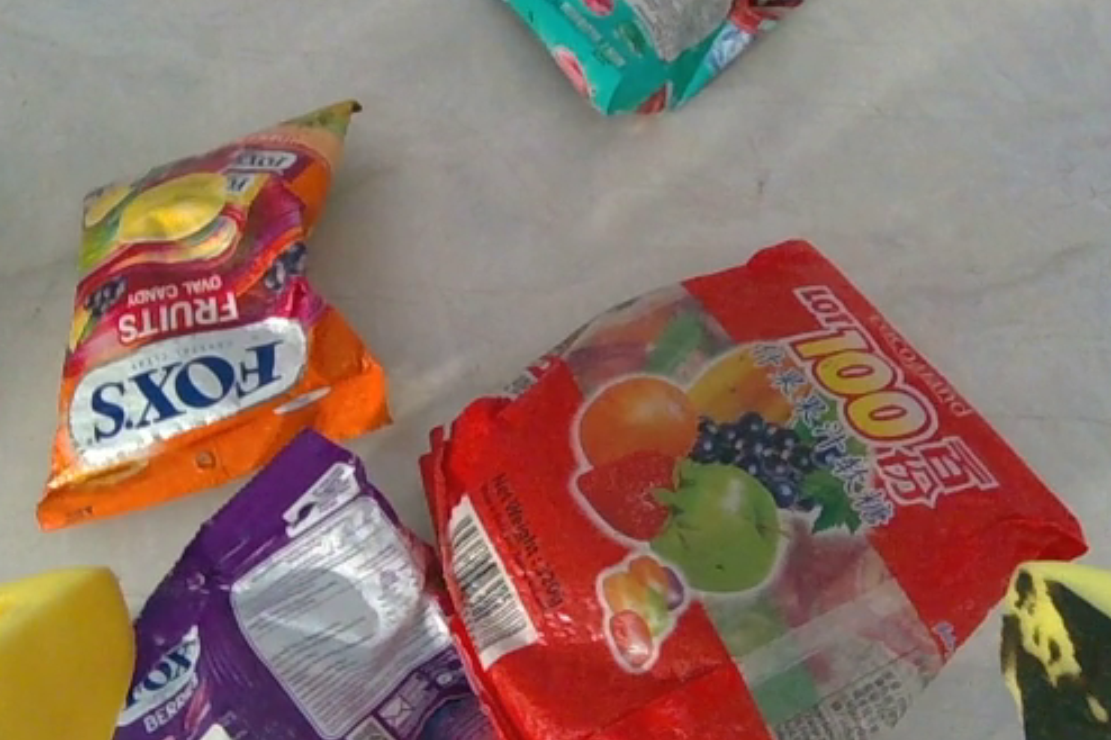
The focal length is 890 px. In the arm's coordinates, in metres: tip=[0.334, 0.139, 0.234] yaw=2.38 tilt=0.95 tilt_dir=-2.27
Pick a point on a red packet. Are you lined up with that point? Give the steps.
Red packet: pixel (752, 491)
Going straight down, the gripper lands at: (621, 691)
Offset right in the image ≈ 0.038 m
Offset up in the image ≈ 0.050 m
Image right, in the arm's axes = (cos(yaw), sin(yaw)) = (cos(2.38), sin(2.38)) = (-0.724, 0.690)
Image up, in the arm's axes = (-sin(yaw), cos(yaw)) = (-0.690, -0.724)
Move = offset right × image right + offset up × image up = 0.038 × (-0.724, 0.690) + 0.050 × (-0.690, -0.724) = (-0.062, -0.010) m
New position = tip + move = (0.334, 0.139) + (-0.062, -0.010) = (0.272, 0.129) m
Distance to move = √((-0.062)² + (-0.010)²) = 0.063 m
Lined up (within 0.02 m)? 0.063 ≥ 0.02, so no
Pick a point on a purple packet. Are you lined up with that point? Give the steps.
Purple packet: pixel (315, 648)
Going straight down, the gripper lands at: (621, 691)
Offset right in the image ≈ -0.097 m
Offset up in the image ≈ 0.016 m
Image right, in the arm's axes = (cos(yaw), sin(yaw)) = (cos(2.38), sin(2.38)) = (-0.724, 0.690)
Image up, in the arm's axes = (-sin(yaw), cos(yaw)) = (-0.690, -0.724)
Move = offset right × image right + offset up × image up = -0.097 × (-0.724, 0.690) + 0.016 × (-0.690, -0.724) = (0.059, -0.079) m
New position = tip + move = (0.334, 0.139) + (0.059, -0.079) = (0.393, 0.060) m
Distance to move = √(0.059² + (-0.079)²) = 0.099 m
Lined up (within 0.02 m)? 0.099 ≥ 0.02, so no
